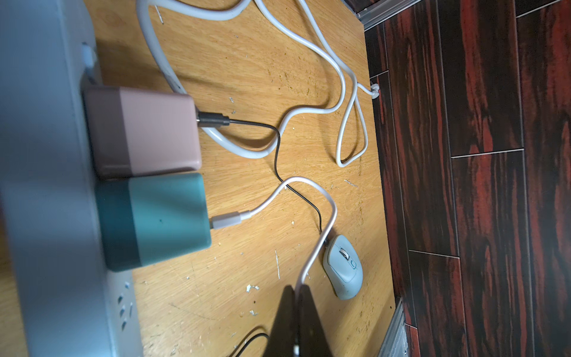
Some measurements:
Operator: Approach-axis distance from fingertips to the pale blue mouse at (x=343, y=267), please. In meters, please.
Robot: 0.145 m.
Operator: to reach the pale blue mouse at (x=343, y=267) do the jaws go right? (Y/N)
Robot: Y.
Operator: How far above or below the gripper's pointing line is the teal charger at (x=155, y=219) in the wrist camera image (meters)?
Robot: 0.029 m up.
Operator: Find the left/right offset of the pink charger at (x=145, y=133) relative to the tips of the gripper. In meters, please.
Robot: 0.072 m to the left.
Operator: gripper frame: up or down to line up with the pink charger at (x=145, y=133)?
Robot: Up.
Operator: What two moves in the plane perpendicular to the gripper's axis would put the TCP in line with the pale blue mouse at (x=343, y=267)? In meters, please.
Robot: 0.074 m to the right, then 0.149 m down.
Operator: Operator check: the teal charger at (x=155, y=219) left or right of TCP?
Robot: Left.
